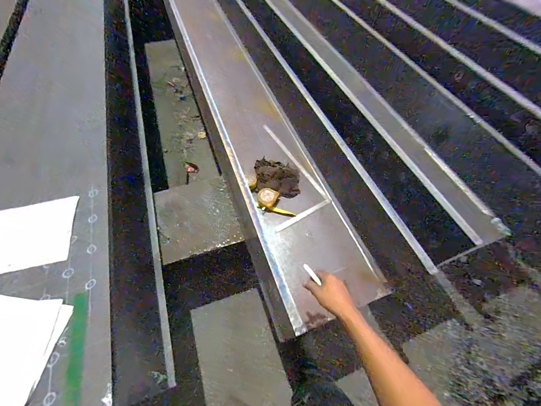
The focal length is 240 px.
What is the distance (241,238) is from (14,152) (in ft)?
2.61

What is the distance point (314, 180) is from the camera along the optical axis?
0.99 meters

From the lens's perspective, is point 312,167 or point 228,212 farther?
point 228,212

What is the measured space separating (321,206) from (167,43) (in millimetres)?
1883

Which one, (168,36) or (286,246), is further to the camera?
(168,36)

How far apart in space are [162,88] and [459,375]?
2371mm

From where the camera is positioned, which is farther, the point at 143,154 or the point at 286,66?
the point at 143,154

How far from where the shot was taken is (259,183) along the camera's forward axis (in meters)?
0.93

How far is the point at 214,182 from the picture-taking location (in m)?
1.23

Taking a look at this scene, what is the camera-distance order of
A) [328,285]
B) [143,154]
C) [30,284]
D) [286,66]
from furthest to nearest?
1. [143,154]
2. [286,66]
3. [30,284]
4. [328,285]

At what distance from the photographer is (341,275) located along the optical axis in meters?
0.82

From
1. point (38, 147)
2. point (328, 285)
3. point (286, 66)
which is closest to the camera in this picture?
point (328, 285)

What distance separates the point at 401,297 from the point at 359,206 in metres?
0.32

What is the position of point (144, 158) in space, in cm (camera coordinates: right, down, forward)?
(-63.8, -22.5, 121.8)

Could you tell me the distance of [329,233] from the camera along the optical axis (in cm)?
87.4

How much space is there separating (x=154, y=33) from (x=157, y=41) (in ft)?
0.18

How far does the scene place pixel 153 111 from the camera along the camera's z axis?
2063 millimetres

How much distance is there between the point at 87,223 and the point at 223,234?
1.720 feet

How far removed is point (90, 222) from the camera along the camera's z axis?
2.296ft

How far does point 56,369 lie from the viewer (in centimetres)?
52.6

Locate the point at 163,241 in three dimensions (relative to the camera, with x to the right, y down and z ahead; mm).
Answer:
(-479, 172, 1076)

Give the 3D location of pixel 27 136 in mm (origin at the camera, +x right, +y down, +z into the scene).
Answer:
(-726, -197, 718)

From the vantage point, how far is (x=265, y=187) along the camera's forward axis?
0.93 m
